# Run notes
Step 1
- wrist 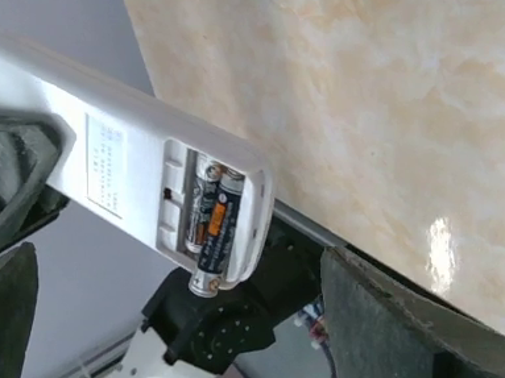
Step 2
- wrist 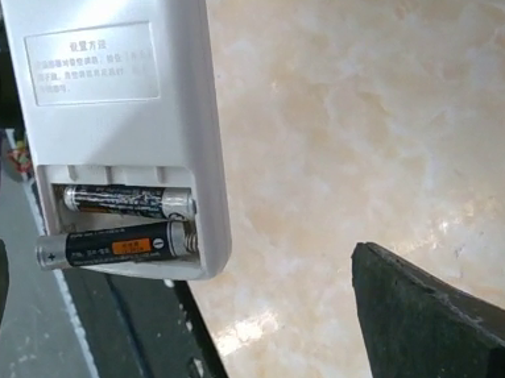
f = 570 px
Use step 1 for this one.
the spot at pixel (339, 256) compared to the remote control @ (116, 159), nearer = the spot at pixel (339, 256)
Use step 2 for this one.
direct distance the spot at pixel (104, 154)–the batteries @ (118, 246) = 2.5 cm
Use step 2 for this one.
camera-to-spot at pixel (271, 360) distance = 36.5 cm
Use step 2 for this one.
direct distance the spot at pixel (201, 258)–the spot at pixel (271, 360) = 23.9 cm
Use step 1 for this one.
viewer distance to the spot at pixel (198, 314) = 45.8 cm
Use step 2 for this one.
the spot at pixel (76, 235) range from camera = 15.2 cm
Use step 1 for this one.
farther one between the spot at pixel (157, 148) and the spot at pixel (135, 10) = the spot at pixel (135, 10)
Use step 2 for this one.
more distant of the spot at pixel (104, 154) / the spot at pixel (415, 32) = the spot at pixel (415, 32)
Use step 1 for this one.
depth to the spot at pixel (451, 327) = 9.5 cm
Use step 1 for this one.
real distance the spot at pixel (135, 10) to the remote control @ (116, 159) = 44.8 cm
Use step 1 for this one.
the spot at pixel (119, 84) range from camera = 19.7 cm
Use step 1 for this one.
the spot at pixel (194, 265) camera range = 20.0 cm
